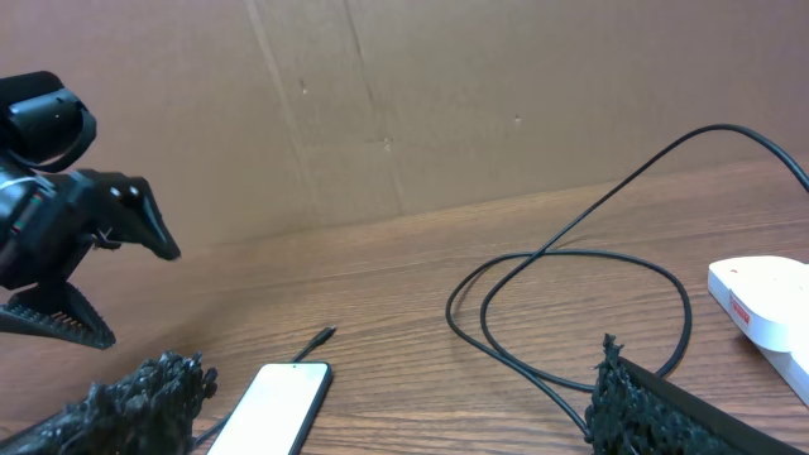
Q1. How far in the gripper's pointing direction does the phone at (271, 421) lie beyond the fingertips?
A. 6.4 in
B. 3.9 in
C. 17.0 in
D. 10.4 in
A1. A

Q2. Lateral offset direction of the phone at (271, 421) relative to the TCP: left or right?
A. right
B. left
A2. B

